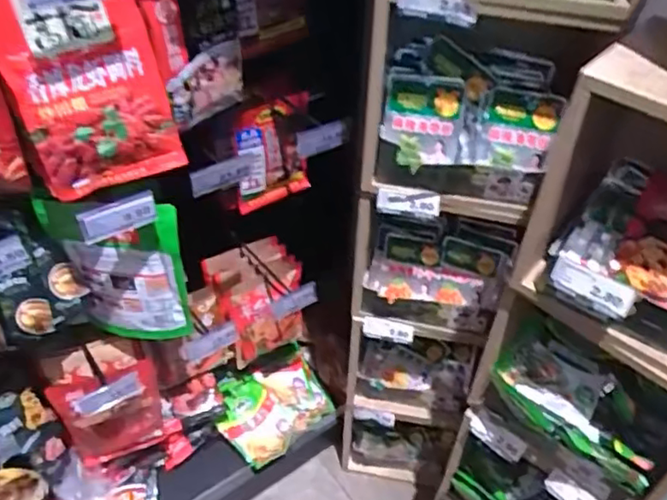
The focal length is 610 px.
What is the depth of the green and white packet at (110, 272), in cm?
99.3
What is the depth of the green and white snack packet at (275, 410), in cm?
149.3
